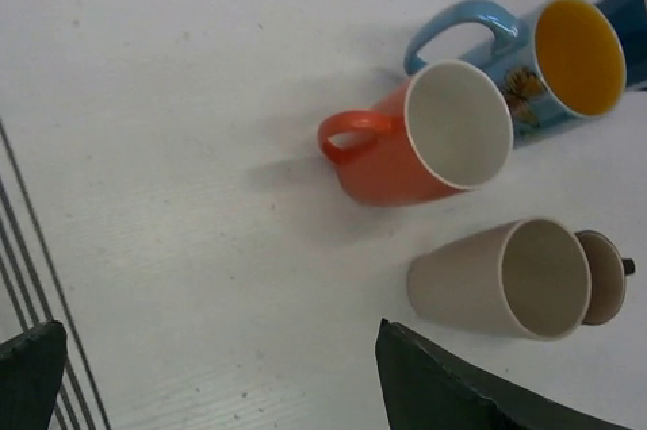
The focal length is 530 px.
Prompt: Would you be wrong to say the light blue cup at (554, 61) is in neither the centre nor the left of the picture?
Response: no

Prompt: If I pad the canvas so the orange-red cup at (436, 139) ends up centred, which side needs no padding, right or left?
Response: left

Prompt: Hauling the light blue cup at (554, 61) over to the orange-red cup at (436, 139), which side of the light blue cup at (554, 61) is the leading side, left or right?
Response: left

